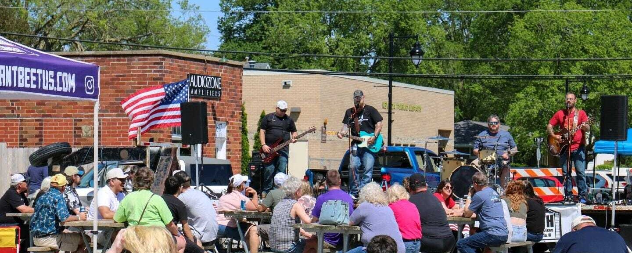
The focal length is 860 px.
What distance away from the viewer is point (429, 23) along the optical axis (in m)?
63.8

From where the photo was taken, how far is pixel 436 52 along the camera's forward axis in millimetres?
58938

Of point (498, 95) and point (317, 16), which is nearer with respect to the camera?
point (498, 95)

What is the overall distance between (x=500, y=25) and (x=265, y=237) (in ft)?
141

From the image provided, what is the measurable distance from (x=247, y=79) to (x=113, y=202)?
101 ft

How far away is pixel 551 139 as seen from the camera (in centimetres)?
1452

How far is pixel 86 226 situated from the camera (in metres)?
10.2

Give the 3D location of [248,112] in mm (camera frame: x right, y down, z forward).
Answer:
(-3283, -674, 41688)

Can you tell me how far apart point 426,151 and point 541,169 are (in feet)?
12.8

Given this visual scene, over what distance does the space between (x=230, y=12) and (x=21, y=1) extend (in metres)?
19.3

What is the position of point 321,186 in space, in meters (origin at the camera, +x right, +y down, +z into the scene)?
(0.09, 0.96, 13.77)

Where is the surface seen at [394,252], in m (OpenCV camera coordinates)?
(0.59, 0.95, 6.45)

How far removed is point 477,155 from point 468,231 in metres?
2.12

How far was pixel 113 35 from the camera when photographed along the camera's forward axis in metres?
49.8

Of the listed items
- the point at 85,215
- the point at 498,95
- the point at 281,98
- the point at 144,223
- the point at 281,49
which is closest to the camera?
the point at 144,223

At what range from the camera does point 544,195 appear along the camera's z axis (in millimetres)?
19266

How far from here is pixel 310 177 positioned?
75.7ft

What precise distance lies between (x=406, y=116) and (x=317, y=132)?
7359 millimetres

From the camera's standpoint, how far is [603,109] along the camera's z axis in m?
14.7

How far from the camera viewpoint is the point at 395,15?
6141cm

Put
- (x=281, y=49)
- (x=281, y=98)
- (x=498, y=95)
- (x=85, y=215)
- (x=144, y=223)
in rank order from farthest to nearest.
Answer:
(x=281, y=49), (x=498, y=95), (x=281, y=98), (x=85, y=215), (x=144, y=223)

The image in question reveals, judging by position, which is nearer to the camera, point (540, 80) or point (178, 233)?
point (178, 233)

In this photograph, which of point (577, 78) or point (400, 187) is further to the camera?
point (577, 78)
